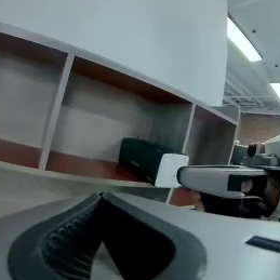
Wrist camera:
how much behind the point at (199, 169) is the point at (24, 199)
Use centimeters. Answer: 14.9 cm
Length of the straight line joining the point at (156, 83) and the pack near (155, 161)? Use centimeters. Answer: 16.3 cm
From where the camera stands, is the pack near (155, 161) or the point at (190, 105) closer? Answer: The pack near (155, 161)
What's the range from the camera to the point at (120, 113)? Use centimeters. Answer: 44.6 cm
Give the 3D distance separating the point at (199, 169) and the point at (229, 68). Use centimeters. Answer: 323.0 cm
